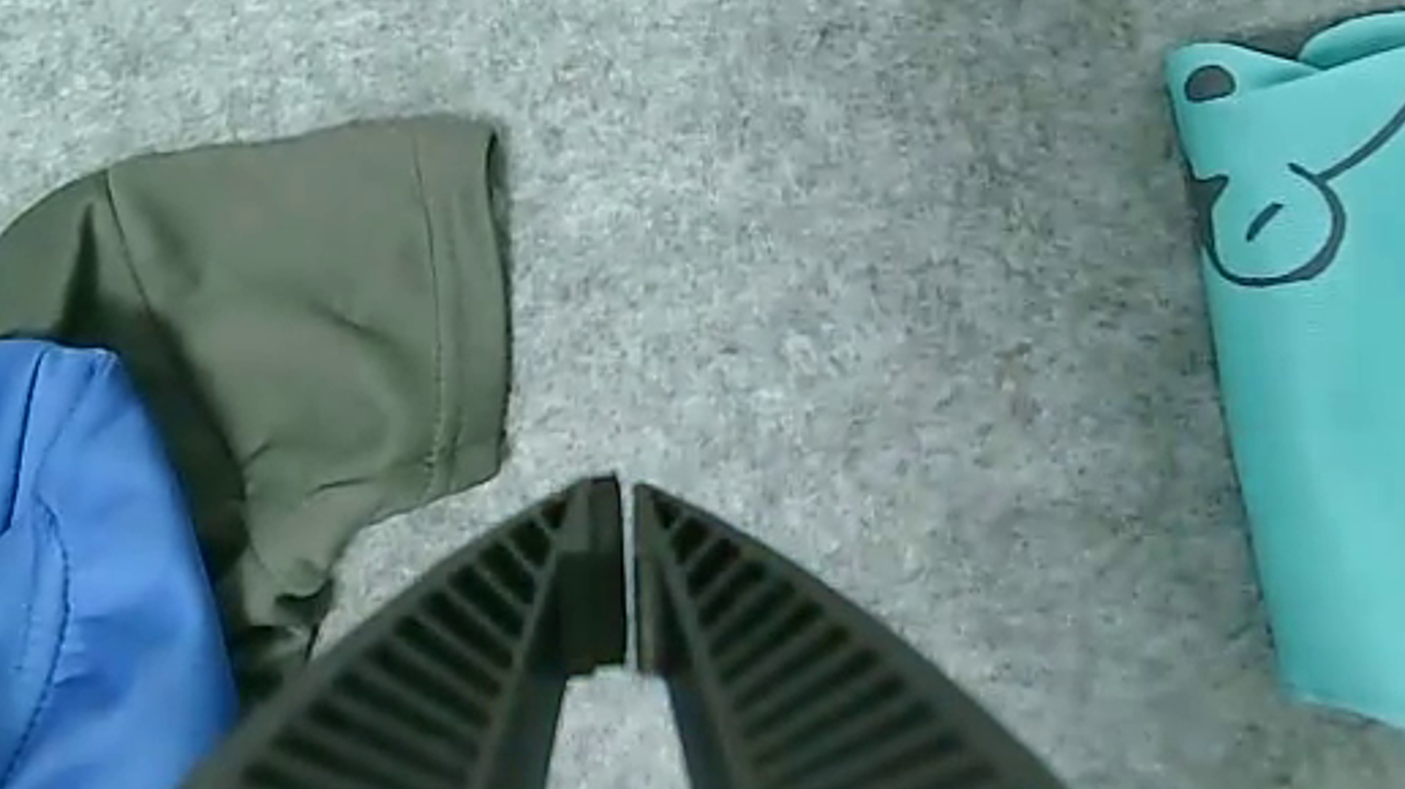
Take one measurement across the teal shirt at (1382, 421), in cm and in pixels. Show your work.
True span ~ 14.7 cm
Edges: (1365, 17), (1395, 721)
Span in the image = sqrt((1395 - 1365)**2 + (721 - 17)**2) = 705 px
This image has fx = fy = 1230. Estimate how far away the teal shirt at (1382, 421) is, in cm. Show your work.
Depth = focal length * true span / span in the image = 1230 * 14.7 / 705 = 25.6 cm
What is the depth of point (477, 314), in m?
0.280
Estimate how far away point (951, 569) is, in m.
0.276
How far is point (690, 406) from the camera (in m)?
0.278
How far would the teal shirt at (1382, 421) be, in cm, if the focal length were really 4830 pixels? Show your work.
Depth = focal length * true span / span in the image = 4830 * 14.7 / 705 = 100.7 cm
